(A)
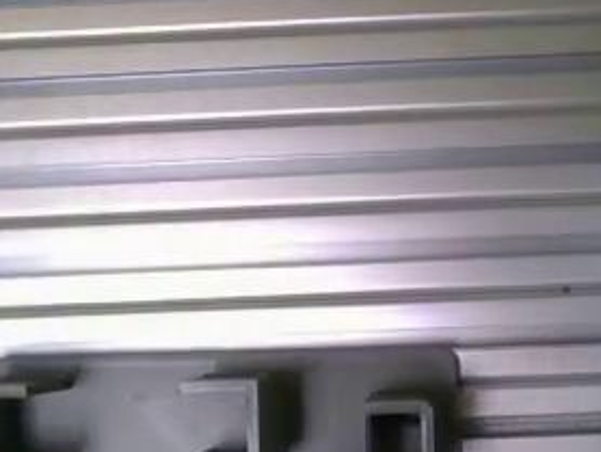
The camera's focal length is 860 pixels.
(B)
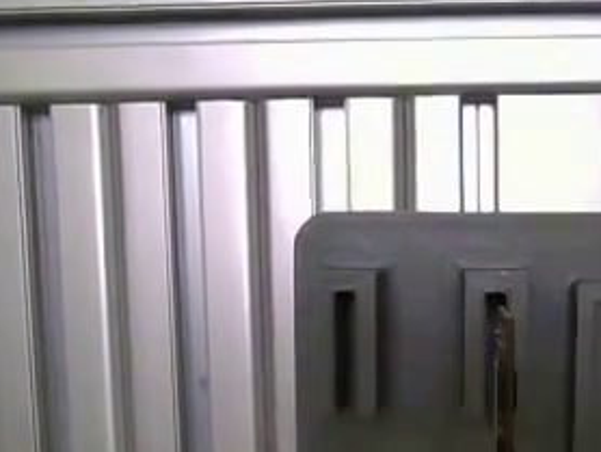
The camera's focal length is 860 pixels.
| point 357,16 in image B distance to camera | 23.5 cm |
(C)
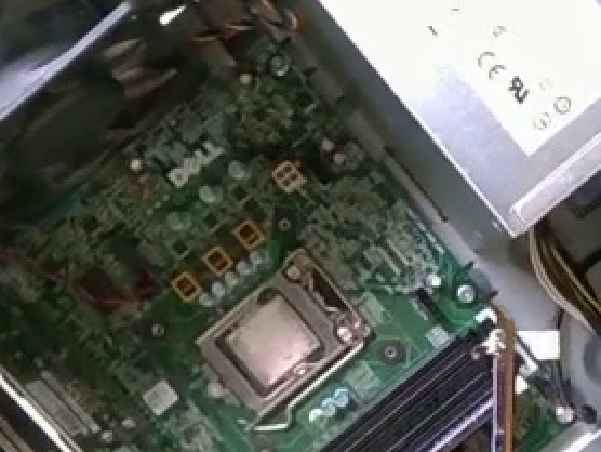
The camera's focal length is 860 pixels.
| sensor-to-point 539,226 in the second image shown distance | 21.4 cm |
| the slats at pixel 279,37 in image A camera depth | 39.5 cm |
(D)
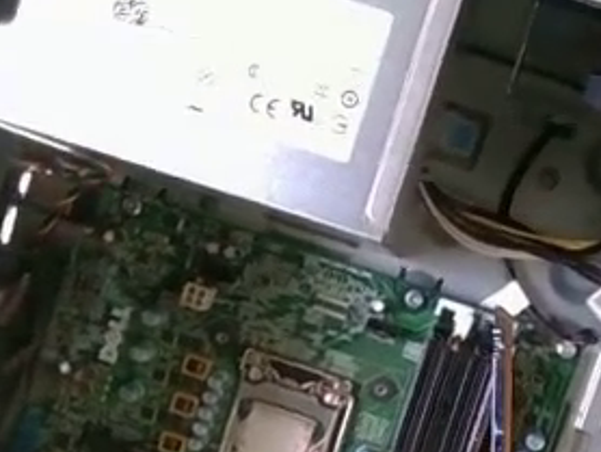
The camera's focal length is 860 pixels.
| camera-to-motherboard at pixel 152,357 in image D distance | 39.5 cm |
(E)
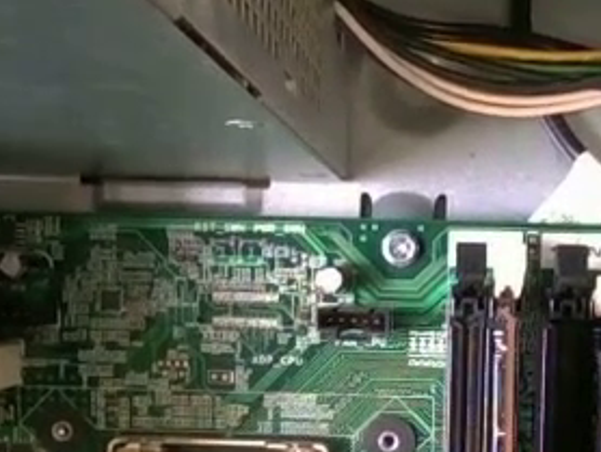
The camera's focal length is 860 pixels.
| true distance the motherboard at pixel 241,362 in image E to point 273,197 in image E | 3.8 cm |
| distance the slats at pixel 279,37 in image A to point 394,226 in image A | 9.7 cm |
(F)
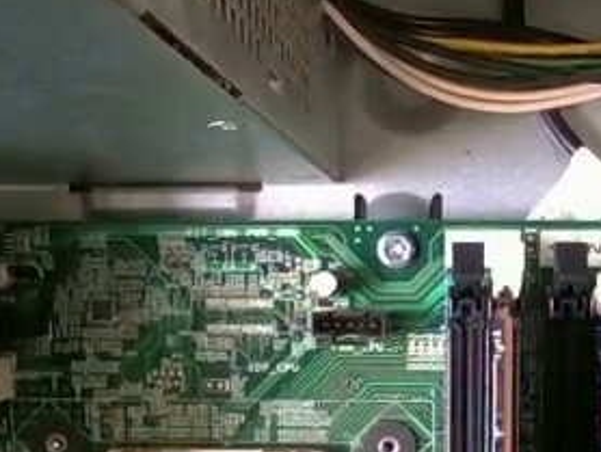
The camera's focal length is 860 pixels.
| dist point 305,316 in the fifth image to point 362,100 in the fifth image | 5.2 cm |
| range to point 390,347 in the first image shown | 36.8 cm |
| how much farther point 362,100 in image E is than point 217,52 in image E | 10.9 cm |
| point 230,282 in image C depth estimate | 39.0 cm |
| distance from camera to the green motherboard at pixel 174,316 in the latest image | 19.4 cm |
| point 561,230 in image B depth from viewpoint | 21.3 cm |
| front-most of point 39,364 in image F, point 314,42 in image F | point 314,42 in image F |
